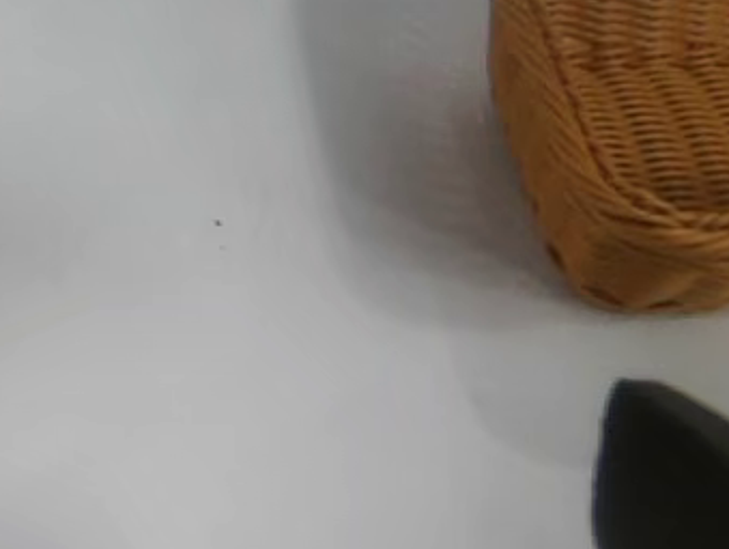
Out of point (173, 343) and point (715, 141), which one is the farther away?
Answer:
As for point (173, 343) and point (715, 141), the farther away is point (715, 141).
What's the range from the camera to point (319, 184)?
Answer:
Point (319, 184) has a depth from the camera of 0.469 m.
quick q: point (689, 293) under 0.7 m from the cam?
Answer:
Yes.
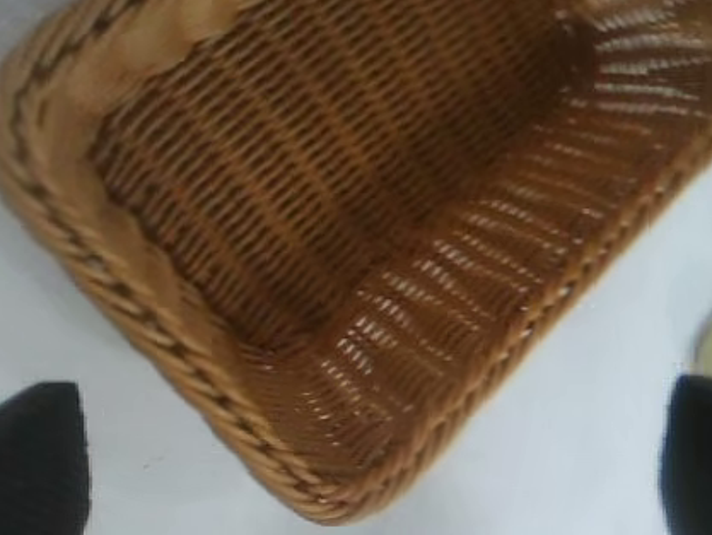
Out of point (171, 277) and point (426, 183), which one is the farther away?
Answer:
As for point (171, 277) and point (426, 183), the farther away is point (426, 183).
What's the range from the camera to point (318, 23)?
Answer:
Point (318, 23) has a depth from the camera of 0.360 m.
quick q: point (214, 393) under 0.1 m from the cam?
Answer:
No.
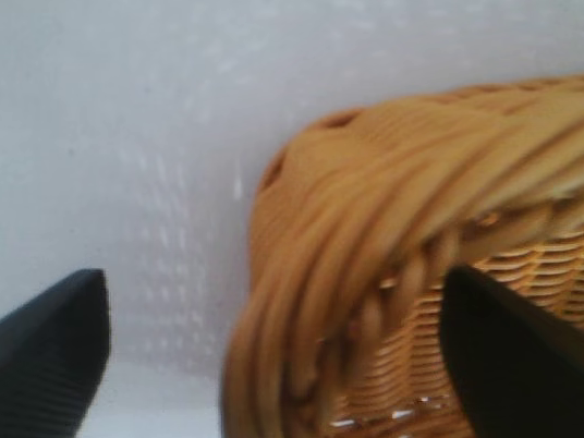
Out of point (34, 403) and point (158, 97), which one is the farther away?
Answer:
As for point (34, 403) and point (158, 97), the farther away is point (158, 97).
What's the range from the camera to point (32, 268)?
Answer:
Point (32, 268) has a depth from the camera of 0.156 m.
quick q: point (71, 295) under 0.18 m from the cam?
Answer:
Yes.
